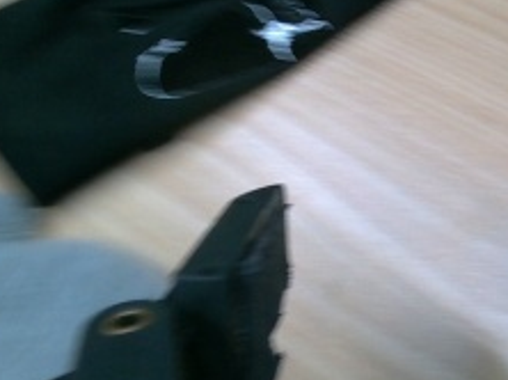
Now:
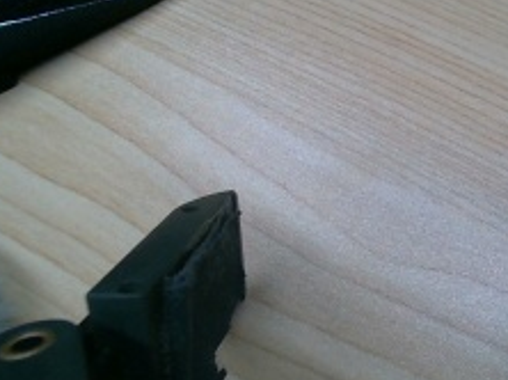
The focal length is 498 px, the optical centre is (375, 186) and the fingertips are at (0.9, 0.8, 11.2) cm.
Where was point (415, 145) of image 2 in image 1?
[503, 211]
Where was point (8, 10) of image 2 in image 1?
[170, 81]
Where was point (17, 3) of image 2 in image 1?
[177, 76]
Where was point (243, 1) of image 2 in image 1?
[361, 77]
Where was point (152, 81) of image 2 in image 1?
[289, 142]
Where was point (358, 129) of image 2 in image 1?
[457, 194]
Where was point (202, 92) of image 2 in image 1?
[331, 155]
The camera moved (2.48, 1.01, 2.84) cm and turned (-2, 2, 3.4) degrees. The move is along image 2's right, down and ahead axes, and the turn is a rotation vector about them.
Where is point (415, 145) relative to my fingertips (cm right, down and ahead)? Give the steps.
Same point in image 1: (503, 211)
Lens distortion: small
With the camera's turn undone = (503, 211) rotated by (2, -2, -3.4) degrees = (485, 186)
Disparity in x = 485 - 415 = 70 px
Pixels from centre = 485 - 375 = 110 px
Depth = (focal length * move right - pixels from centre * move ahead) / disparity = (498 * 2.48 - 110 * 2.84) / 70 = (1235.04 - 312.4) / 70 = 922.64 / 70 = 13.2 cm
Right of the camera = (x - centre x) * depth / focal length = (415 - 375) * 13.2 / 498 = 1.1 cm
Down from the camera = (y - centre y) * depth / focal length = (145 - 186) * 13.2 / 498 = -1.1 cm
From the fingertips = (right, down, depth) - fingertips = (1.1, -1.1, 13.2) - (0.9, 0.8, 11.2) = (0.2, -1.9, 2.0) cm
Is that point where the fingertips would close? no
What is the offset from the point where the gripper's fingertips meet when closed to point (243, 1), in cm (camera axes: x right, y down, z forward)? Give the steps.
Same point in image 1: (361, 77)
Lens distortion: small
With the camera's turn undone = (361, 77) rotated by (2, -2, -3.4) degrees = (336, 60)
Disparity in x = 336 - 243 = 93 px
Pixels from centre = 336 - 375 = -39 px
Depth = (focal length * move right - pixels from centre * move ahead) / disparity = (498 * 2.48 - (-39) * 2.84) / 93 = (1235.04 - (-110.76)) / 93 = 1345.8 / 93 = 14.5 cm
Right of the camera = (x - centre x) * depth / focal length = (243 - 375) * 14.5 / 498 = -3.8 cm
Down from the camera = (y - centre y) * depth / focal length = (1 - 186) * 14.5 / 498 = -5.4 cm
From the fingertips = (right, down, depth) - fingertips = (-3.8, -5.4, 14.5) - (0.9, 0.8, 11.2) = (-4.7, -6.2, 3.3) cm
Is that point where the fingertips would close? no
